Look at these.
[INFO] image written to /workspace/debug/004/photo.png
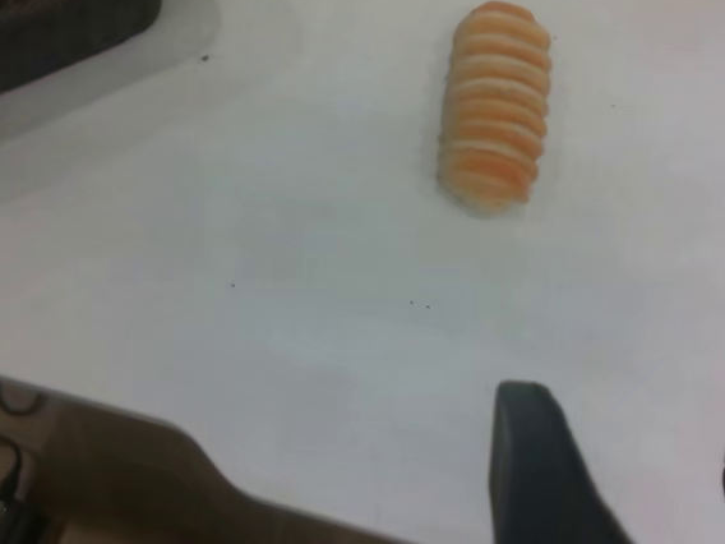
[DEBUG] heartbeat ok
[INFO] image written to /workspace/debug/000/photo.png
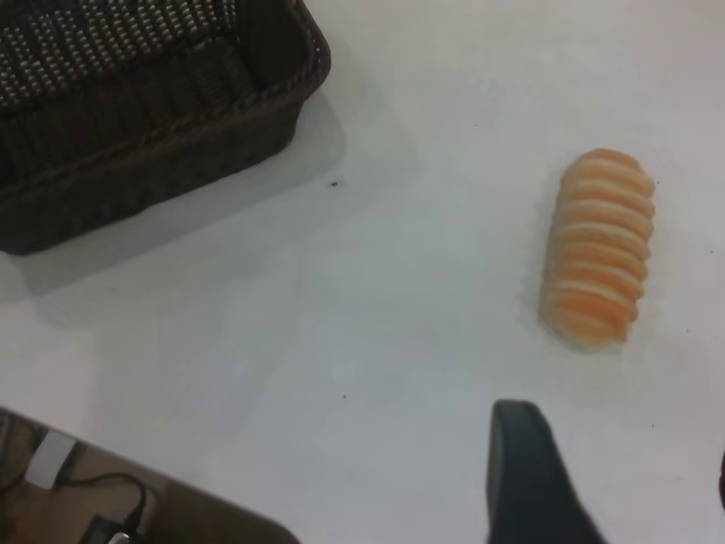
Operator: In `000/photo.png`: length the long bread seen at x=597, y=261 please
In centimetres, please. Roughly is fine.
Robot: 14
